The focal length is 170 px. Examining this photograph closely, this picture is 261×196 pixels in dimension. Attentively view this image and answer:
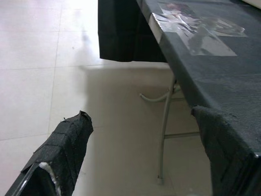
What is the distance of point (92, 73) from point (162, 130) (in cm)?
63.2

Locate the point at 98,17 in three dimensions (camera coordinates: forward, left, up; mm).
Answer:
(881, 179, 431)

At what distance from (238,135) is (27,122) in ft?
3.136

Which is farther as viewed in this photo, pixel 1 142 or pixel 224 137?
pixel 1 142

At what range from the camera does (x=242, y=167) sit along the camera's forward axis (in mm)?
61

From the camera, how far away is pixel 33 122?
2.736 ft

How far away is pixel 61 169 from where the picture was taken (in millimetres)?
66

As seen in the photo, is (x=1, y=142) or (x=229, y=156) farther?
(x=1, y=142)

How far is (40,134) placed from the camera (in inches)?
31.37

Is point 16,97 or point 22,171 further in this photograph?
point 16,97

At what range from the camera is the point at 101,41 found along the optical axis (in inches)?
38.73

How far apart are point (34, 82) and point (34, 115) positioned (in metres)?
0.251

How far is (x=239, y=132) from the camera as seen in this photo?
2.65 inches

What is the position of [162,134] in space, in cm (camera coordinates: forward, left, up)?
(77.2, -14.0, -17.2)

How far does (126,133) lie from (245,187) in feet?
2.658

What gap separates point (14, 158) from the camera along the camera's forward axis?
712mm

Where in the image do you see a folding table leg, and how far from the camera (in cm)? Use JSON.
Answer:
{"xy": [163, 135], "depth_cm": 77.6}

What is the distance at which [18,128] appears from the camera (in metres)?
0.802
